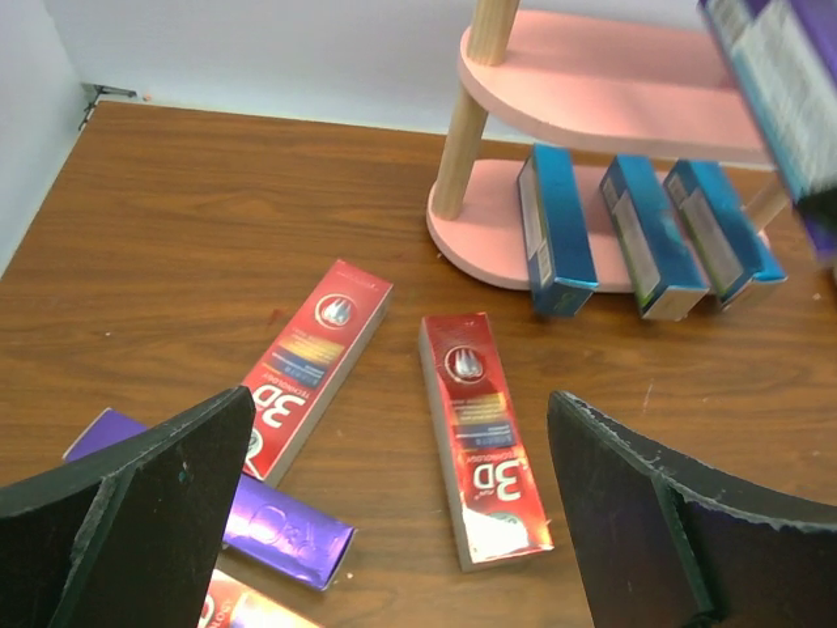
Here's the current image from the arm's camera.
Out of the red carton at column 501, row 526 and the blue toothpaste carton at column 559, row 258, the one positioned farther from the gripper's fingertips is the blue toothpaste carton.
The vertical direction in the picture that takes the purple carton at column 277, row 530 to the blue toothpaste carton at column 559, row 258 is up.
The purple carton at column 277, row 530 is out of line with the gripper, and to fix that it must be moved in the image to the right.
